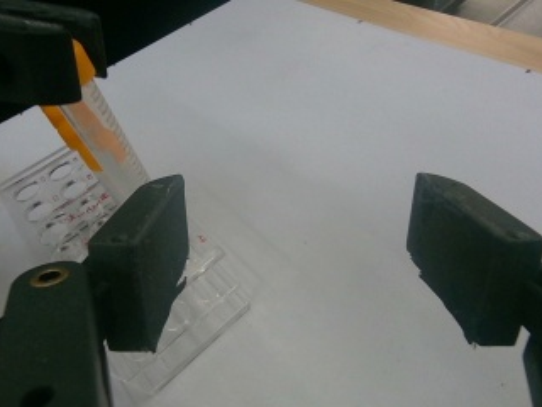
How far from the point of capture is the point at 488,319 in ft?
0.244

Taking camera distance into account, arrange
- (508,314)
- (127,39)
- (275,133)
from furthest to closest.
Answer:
1. (127,39)
2. (275,133)
3. (508,314)

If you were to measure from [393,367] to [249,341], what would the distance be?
0.086 m

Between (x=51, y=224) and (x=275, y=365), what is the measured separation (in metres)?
0.159

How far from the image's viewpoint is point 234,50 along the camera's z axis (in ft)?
1.495

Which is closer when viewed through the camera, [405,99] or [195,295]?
[195,295]

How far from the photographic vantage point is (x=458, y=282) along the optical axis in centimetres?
8.2

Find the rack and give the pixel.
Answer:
[58, 195]

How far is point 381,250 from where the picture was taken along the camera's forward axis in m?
0.256

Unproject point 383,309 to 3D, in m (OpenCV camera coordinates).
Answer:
(0.071, 0.066, 0.230)

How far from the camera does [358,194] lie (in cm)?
28.9

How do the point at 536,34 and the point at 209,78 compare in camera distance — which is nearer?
the point at 209,78

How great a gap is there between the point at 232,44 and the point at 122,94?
5.86 inches

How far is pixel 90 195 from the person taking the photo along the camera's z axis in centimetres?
23.2

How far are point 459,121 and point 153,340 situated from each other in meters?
0.330

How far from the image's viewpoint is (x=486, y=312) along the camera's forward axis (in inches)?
2.92

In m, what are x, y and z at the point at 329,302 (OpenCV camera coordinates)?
(0.038, 0.064, 0.238)

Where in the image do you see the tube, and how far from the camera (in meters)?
(104, 134), 0.171 meters

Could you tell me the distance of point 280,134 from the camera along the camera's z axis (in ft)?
1.133
